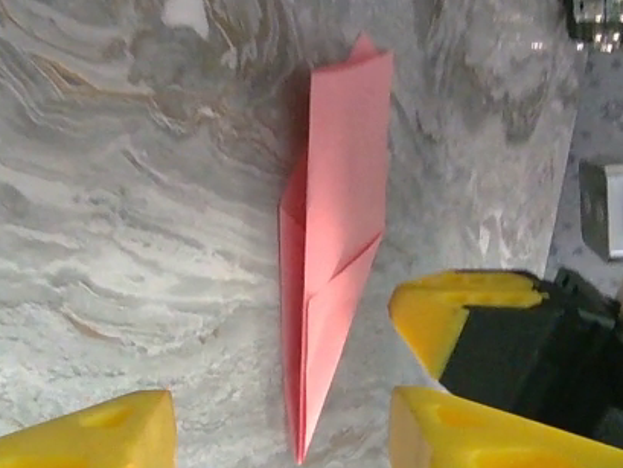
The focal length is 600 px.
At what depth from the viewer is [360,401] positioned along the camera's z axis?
0.376 meters

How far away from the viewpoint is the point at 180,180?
0.214m

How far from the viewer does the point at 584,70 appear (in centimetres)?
66.2

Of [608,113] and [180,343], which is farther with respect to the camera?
[608,113]

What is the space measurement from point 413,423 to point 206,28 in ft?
0.551

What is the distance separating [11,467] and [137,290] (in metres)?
0.142

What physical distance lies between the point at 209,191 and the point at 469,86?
0.827 feet

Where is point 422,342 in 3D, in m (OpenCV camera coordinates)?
(0.048, 0.047, 0.269)

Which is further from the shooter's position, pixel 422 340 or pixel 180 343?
pixel 422 340

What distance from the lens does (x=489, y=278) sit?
291 mm

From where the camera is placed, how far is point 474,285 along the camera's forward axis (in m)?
0.282

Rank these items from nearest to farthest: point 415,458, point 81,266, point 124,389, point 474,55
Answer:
point 415,458
point 81,266
point 124,389
point 474,55

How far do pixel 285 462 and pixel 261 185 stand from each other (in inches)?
6.08

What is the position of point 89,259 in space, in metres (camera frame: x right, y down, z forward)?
(-0.072, 0.008, 0.189)

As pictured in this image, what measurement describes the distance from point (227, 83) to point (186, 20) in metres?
0.030

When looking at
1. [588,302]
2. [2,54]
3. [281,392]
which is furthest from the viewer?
[281,392]

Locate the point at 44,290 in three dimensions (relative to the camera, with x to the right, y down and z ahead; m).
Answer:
(-0.081, 0.017, 0.178)

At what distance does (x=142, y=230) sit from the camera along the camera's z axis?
0.205 m

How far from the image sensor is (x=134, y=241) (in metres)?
0.203

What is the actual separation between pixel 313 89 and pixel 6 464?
0.200 metres

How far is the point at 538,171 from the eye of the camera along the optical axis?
1.951 ft

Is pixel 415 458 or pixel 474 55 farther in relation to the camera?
pixel 474 55

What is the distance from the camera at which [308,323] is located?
29.0 centimetres
